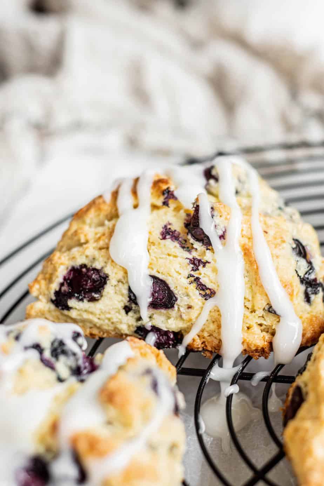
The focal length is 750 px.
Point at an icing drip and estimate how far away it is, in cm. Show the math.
Position in the image: (272, 282)
Opposite edges: (243, 161), (291, 359)
Size in pixels = √((291 − 243)² + (359 − 161)²) = 204 px
True size ≈ 4.9 cm
Depth = focal length × true size / size in pixels = 750 × 4.9 / 204 = 18.0 cm
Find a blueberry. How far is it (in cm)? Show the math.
Position in the image: (80, 285)
Opposite edges: (51, 301), (105, 273)
Size in pixels = √((105 − 51)² + (301 − 273)²) = 61 px
True size ≈ 1.5 cm
Depth = focal length × true size / size in pixels = 750 × 1.5 / 61 = 18.4 cm
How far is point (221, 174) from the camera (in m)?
0.20
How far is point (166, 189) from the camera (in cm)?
19.3
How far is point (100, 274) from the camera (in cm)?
18.7
